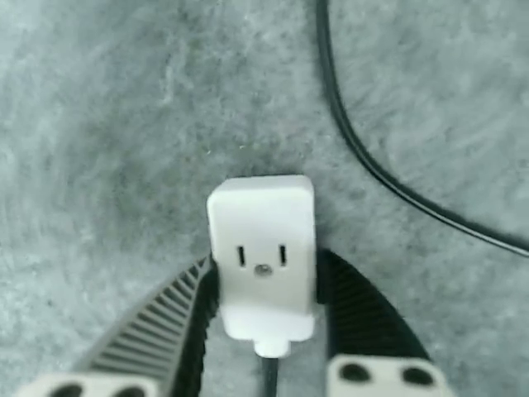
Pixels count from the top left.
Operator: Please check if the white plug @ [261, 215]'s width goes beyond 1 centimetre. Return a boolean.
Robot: True
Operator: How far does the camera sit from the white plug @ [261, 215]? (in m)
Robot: That's 0.105 metres.
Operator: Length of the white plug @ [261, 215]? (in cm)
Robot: It's about 5.8 centimetres long.
